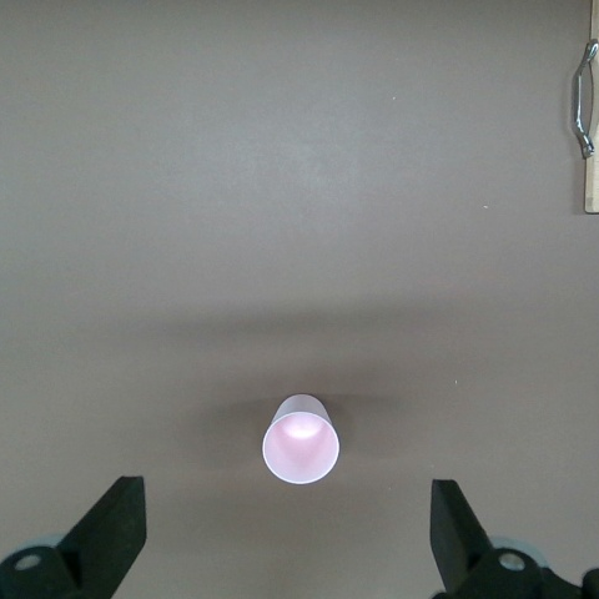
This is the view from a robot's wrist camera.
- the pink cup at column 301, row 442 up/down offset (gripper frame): down 12.6 centimeters
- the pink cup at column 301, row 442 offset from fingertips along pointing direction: 37.1 centimeters
